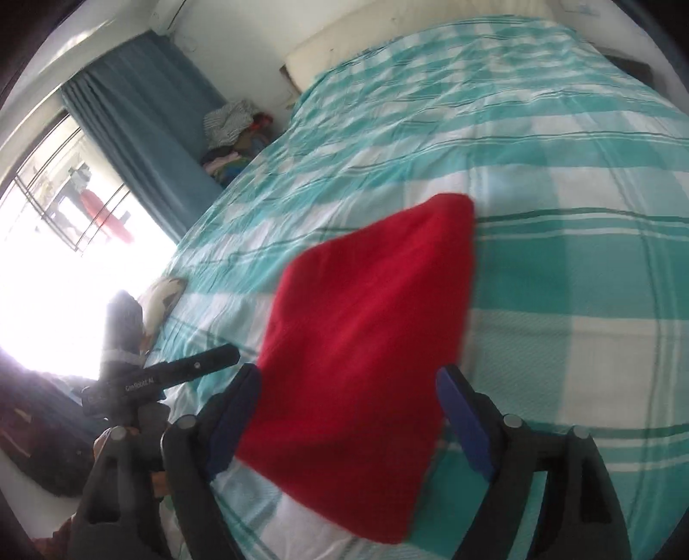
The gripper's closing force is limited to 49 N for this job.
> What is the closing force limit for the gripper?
The closing force limit is 49 N.
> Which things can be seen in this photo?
In view are a folded red cloth, a bed with a teal and white plaid cover, a blue curtain, a window, a pile of fabric and black gripper parts.
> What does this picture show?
A gripper's two jaws are positioned around a folded piece of cloth on a bed, with a bright window off to the side.
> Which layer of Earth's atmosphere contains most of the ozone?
The stratosphere
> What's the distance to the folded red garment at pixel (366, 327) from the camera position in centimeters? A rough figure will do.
Approx. 19 cm.
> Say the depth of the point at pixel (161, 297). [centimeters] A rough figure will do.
Approx. 64 cm.
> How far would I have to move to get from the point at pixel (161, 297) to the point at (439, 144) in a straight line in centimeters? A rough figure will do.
Approx. 78 cm.
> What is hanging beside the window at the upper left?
A blue curtain
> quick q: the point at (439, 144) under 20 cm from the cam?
Nope.
